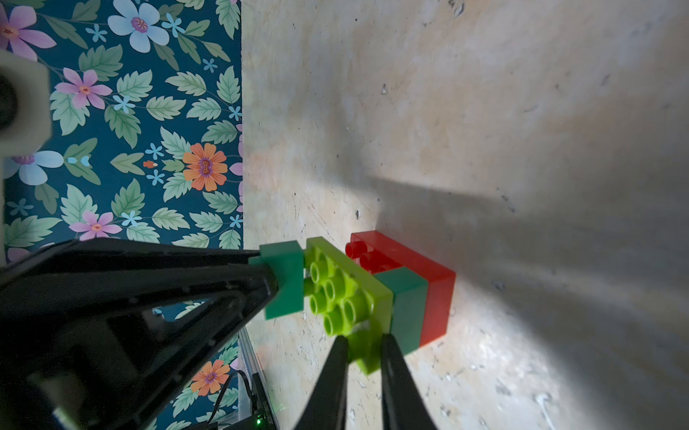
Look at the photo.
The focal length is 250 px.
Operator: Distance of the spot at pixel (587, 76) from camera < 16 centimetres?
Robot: Yes
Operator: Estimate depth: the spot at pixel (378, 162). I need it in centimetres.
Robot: 14.9 centimetres
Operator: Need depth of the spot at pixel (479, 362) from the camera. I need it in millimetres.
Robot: 102 millimetres
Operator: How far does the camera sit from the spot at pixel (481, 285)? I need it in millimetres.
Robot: 100 millimetres
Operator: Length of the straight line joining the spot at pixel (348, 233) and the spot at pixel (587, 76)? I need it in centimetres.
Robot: 14.1 centimetres
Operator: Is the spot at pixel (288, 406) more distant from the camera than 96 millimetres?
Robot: No
